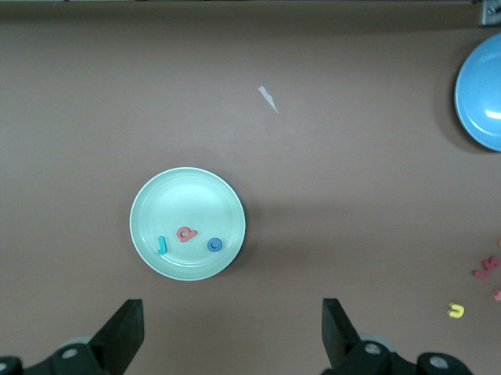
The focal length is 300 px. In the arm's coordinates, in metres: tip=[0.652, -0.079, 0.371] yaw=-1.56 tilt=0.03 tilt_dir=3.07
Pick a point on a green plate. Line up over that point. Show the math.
Green plate: at (192, 198)
Where the gripper would land: (248, 199)
Offset right in the picture ~ -0.099 m
Offset up in the picture ~ 0.005 m
Picture right, in the arm's axes = (cos(yaw), sin(yaw)) = (cos(-1.56), sin(-1.56)) = (0.011, -1.000)
Picture up, in the arm's axes = (-sin(yaw), cos(yaw)) = (1.000, 0.011)
Move = offset right * picture right + offset up * picture up = -0.099 * (0.011, -1.000) + 0.005 * (1.000, 0.011) = (0.004, 0.099) m
New position = tip + move = (0.652, -0.079) + (0.004, 0.099) = (0.656, 0.020) m
Length of the move = sqrt(0.004**2 + 0.099**2) = 0.099 m
Lined up to begin with (within 0.02 m)? 0.099 >= 0.02, so no
